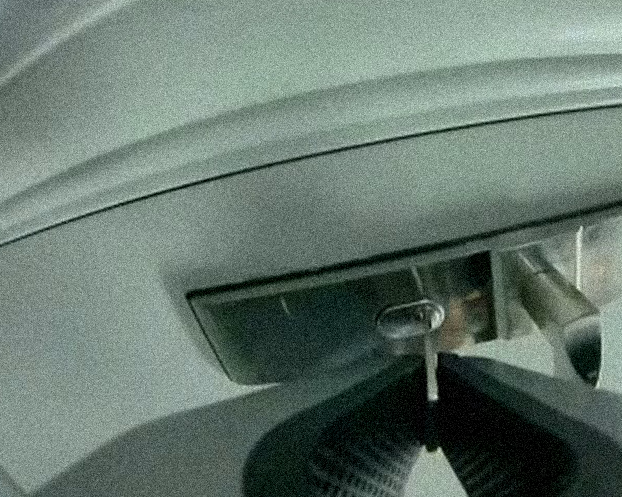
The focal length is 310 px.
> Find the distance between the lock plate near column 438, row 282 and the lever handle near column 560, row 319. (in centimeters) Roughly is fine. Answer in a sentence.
Measured in 3D, the distance from the lock plate near column 438, row 282 to the lever handle near column 560, row 319 is 7 centimetres.
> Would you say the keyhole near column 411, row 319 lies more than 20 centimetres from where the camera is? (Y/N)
N
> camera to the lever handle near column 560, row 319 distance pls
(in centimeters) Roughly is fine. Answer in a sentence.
In camera coordinates, the lever handle near column 560, row 319 has a depth of 11 centimetres.
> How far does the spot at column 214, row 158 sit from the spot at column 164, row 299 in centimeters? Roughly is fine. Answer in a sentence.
Going straight from the spot at column 164, row 299 to the spot at column 214, row 158 covers 10 centimetres.
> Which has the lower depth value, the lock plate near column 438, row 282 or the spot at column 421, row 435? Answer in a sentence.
Of the spot at column 421, row 435 and the lock plate near column 438, row 282, the one nearer the lens is the spot at column 421, row 435.
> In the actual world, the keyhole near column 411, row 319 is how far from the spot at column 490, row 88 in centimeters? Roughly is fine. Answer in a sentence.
The keyhole near column 411, row 319 and the spot at column 490, row 88 are 13 centimetres apart.
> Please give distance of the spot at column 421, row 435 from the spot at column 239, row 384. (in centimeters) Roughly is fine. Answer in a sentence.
distance from the spot at column 421, row 435 to the spot at column 239, row 384 is roughly 16 centimetres
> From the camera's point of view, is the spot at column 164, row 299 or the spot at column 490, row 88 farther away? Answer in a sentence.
Looking at the spot at column 490, row 88 and the spot at column 164, row 299, the one further back is the spot at column 164, row 299.
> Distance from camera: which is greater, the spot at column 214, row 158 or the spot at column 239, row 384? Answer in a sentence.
Between the spot at column 214, row 158 and the spot at column 239, row 384, the more distant from the lens is the spot at column 239, row 384.
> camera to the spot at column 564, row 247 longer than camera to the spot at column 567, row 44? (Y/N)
Y
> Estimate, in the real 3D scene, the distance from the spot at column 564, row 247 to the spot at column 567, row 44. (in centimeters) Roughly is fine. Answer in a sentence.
The straight-line distance between the spot at column 564, row 247 and the spot at column 567, row 44 is 11 centimetres.
